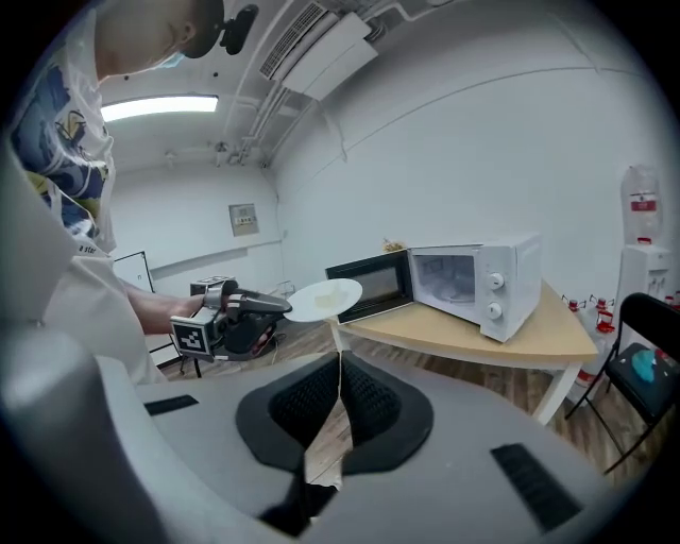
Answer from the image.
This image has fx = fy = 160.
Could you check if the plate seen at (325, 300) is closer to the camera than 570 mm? Yes
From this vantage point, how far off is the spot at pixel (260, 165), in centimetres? 254 cm
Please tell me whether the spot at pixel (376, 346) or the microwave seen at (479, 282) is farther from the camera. The spot at pixel (376, 346)
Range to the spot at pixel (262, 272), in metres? 2.64 m
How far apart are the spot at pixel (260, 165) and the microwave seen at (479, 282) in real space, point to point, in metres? 3.53 m
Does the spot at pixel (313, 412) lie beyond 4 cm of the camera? Yes
